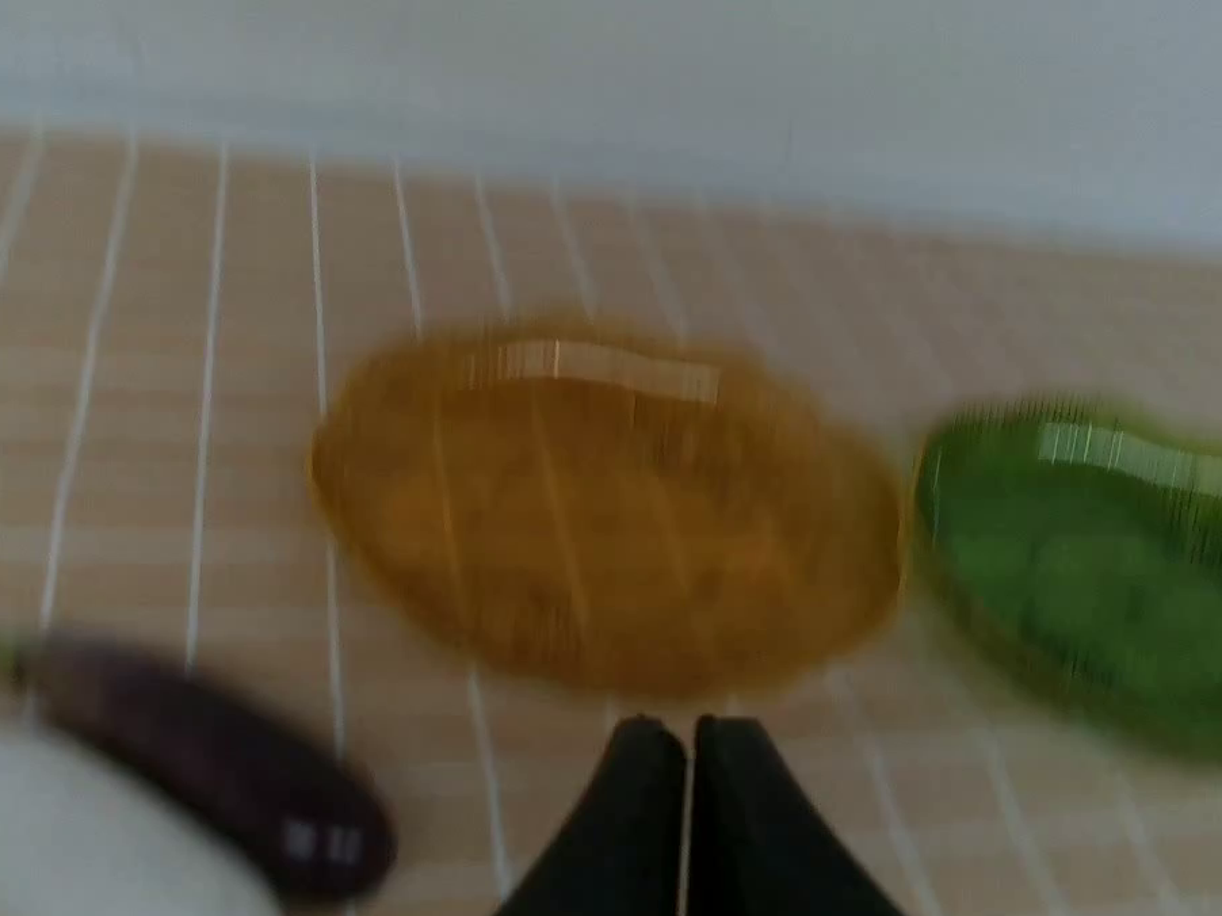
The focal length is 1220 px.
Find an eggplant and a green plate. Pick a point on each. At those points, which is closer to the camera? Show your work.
Eggplant: pixel (263, 787), depth ~ 28.3 cm
Green plate: pixel (1161, 584), depth ~ 43.0 cm
Comparison: 28.3 < 43.0
Closer: eggplant
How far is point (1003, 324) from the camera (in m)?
0.580
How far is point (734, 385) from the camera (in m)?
0.436
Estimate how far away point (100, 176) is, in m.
0.436
